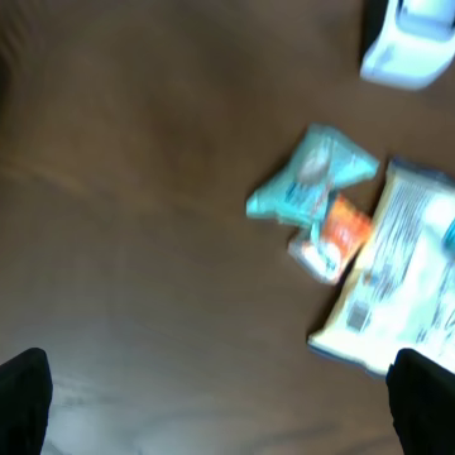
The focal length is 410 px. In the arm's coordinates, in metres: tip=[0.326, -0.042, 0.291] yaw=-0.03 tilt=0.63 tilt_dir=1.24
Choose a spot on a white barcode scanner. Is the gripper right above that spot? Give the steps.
White barcode scanner: at (413, 27)
Where the gripper would land: (149, 306)
Error right in the image ≈ 0.250 m
Error up in the image ≈ 0.276 m
Image right, in the arm's axes = (cos(yaw), sin(yaw)) = (cos(-0.03), sin(-0.03)) = (1.000, -0.030)
Image up, in the arm's axes = (-sin(yaw), cos(yaw)) = (0.030, 1.000)
Move = error right * image right + error up * image up = 0.250 * (1.000, -0.030) + 0.276 * (0.030, 1.000) = (0.258, 0.269) m
Target = tip + move = (0.326, -0.042) + (0.258, 0.269) = (0.584, 0.227) m
Length of the move = sqrt(0.258^2 + 0.269^2) = 0.373 m
Lined up (within 0.02 m)? 0.373 >= 0.02, so no
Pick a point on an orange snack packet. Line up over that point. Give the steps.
Orange snack packet: at (324, 247)
Where the gripper would land: (149, 306)
Error right in the image ≈ 0.164 m
Error up in the image ≈ 0.057 m
Image right, in the arm's axes = (cos(yaw), sin(yaw)) = (cos(-0.03), sin(-0.03)) = (1.000, -0.030)
Image up, in the arm's axes = (-sin(yaw), cos(yaw)) = (0.030, 1.000)
Move = error right * image right + error up * image up = 0.164 * (1.000, -0.030) + 0.057 * (0.030, 1.000) = (0.166, 0.052) m
Target = tip + move = (0.326, -0.042) + (0.166, 0.052) = (0.492, 0.010) m
Length of the move = sqrt(0.166^2 + 0.052^2) = 0.174 m
Lined up before moving (within 0.02 m)? 0.174 >= 0.02, so no
